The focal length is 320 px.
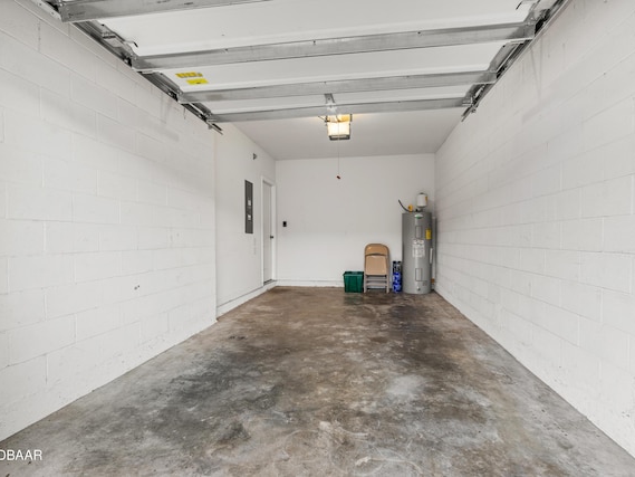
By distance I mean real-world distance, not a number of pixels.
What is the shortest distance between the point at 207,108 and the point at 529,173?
322 centimetres

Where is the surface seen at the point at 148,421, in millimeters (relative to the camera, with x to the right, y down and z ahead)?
(-962, 1043, 1805)

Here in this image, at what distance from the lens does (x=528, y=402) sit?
80.1 inches

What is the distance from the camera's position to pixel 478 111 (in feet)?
12.2

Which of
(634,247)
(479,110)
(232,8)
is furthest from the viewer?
(479,110)

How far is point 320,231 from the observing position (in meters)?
6.72

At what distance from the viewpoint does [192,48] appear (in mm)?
2382

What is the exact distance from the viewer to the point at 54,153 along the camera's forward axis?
1892 mm

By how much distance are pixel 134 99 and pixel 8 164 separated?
1.23 metres

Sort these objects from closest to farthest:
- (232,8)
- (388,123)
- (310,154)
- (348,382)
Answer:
(232,8), (348,382), (388,123), (310,154)

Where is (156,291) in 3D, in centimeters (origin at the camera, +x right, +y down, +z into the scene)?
(-145, 47, 286)

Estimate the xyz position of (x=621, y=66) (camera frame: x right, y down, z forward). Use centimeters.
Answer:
(152, -86, 165)

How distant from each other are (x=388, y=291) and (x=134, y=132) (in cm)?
488

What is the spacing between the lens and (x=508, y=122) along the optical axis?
2923 millimetres

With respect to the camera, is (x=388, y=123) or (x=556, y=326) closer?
(x=556, y=326)

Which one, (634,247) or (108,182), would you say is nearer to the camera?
(634,247)

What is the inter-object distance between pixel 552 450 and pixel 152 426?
2.07 meters

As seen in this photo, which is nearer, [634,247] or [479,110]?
[634,247]

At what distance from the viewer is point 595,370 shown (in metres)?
1.82

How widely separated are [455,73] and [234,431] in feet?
10.4

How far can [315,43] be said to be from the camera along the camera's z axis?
2.27 metres

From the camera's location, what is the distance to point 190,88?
3.05 m

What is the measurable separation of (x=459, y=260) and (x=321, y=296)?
2.30m
